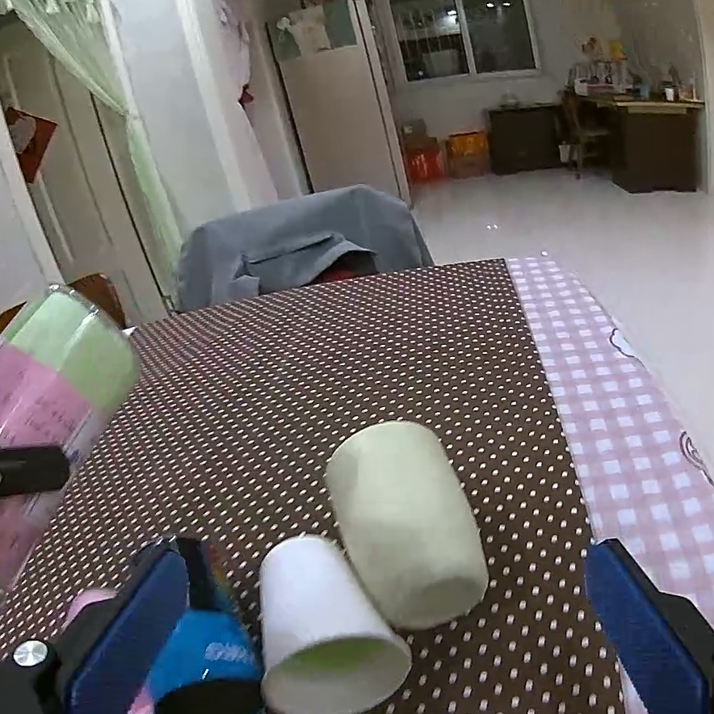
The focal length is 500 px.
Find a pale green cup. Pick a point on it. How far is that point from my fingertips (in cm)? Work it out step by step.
Where the fingertips would meet: at (390, 546), depth: about 12.9 cm
Pale green cup: at (409, 523), depth: about 25.0 cm
Forward = object depth - fingertip depth = 25.0 - 12.9 = 12.1 cm
Right of the fingertips: about 1.1 cm
Down from the fingertips: about 2.2 cm
Total distance = sqrt(forward^2 + right^2 + down^2) = sqrt(12.1^2 + 1.1^2 + 2.2^2) = 12.3 cm
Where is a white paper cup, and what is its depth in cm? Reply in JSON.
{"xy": [324, 628], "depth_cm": 20.7}
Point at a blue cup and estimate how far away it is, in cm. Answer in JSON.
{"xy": [207, 661], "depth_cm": 21.0}
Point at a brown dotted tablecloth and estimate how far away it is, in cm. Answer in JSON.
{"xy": [344, 362], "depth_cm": 52.2}
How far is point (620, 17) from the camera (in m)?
3.177
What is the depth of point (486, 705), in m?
0.222
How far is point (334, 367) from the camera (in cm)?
52.0
